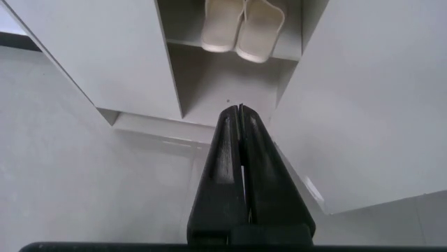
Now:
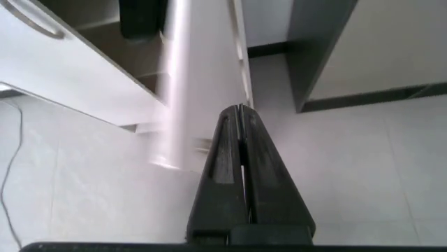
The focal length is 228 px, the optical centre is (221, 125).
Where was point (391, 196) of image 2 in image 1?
out of view
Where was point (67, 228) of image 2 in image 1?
out of view
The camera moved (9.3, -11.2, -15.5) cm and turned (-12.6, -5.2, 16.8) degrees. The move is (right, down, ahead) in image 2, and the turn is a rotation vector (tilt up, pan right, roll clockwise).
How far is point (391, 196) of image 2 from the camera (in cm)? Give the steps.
Match in image 1: out of view, so can't triangulate
Depth by eye ≈ 87.6 cm
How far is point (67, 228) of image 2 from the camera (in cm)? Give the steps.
Match in image 1: out of view, so can't triangulate
Depth by eye ≈ 110.9 cm
